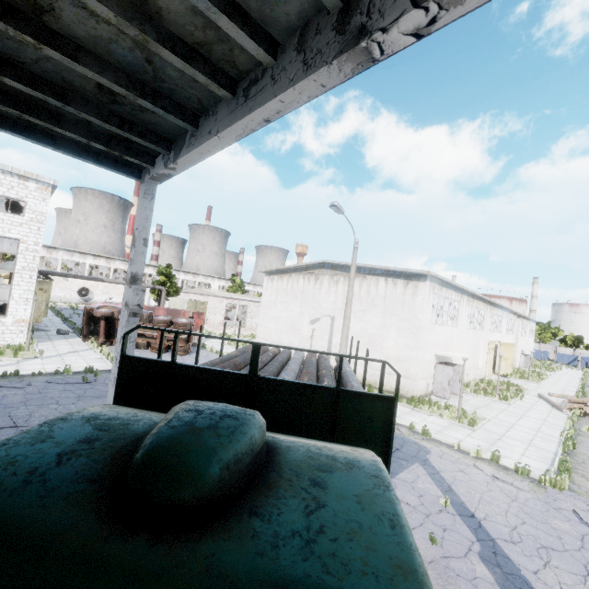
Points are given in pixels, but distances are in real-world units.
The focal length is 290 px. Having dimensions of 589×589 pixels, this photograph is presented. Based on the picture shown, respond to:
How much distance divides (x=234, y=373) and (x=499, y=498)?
33.1 feet

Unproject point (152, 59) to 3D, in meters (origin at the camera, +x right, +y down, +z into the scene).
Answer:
(-2.17, -3.58, 4.49)

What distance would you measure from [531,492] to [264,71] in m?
13.4

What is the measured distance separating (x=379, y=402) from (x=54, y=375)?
17087 mm

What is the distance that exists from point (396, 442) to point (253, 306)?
31.6 m

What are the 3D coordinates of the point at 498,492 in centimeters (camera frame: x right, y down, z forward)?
(628, 611, 908)

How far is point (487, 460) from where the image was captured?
11070 mm

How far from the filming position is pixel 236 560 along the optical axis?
1322 millimetres

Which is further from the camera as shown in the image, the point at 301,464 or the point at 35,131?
the point at 35,131

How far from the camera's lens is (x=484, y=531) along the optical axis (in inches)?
285

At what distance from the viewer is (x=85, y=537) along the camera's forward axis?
4.43 ft

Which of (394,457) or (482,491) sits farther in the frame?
(394,457)

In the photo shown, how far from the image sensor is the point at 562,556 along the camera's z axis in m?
6.75

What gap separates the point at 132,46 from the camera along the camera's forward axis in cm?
429

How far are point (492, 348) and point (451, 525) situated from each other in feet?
99.6

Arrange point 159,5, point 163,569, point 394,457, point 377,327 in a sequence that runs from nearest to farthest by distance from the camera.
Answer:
point 163,569 < point 159,5 < point 394,457 < point 377,327

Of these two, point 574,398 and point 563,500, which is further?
point 574,398

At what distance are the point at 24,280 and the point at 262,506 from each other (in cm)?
2533

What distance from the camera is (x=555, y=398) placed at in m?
25.0

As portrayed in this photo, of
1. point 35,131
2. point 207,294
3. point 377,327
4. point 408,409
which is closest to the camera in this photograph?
point 35,131

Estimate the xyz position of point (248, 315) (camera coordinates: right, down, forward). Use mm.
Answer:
(-6362, 2892, 41125)

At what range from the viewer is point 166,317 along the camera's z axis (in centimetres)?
2322

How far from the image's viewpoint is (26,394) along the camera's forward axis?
1180 centimetres
